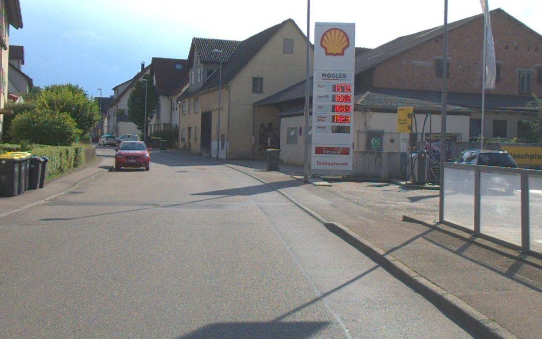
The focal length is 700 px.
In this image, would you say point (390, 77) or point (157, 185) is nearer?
point (157, 185)

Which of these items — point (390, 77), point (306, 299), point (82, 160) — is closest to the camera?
point (306, 299)

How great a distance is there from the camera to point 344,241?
11215 millimetres

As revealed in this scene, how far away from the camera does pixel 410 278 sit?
797 cm

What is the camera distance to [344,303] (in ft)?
22.6

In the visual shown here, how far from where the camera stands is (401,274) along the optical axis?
8257 mm

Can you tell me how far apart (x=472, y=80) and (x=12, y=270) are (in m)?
43.3

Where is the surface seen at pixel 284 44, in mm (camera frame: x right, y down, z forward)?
(1109, -9736, 57179)

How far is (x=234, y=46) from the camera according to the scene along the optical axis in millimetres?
68729

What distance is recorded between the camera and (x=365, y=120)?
117 feet

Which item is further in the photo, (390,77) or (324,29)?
(390,77)

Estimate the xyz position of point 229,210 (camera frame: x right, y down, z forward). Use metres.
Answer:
(-0.97, 0.90, 16.61)

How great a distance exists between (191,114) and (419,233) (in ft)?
198

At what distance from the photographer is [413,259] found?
8.72m

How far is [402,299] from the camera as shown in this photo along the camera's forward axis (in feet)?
23.1

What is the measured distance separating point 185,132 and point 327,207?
2253 inches

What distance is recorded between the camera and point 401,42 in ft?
183

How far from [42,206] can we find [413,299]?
12.7 m

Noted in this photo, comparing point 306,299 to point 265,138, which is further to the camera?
point 265,138

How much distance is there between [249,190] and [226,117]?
114 feet

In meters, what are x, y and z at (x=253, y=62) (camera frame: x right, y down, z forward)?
(-1.39, -8.20, 56.37)

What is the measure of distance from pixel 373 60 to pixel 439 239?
130 feet

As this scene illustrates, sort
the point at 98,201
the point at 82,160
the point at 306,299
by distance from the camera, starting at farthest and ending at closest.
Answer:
the point at 82,160, the point at 98,201, the point at 306,299
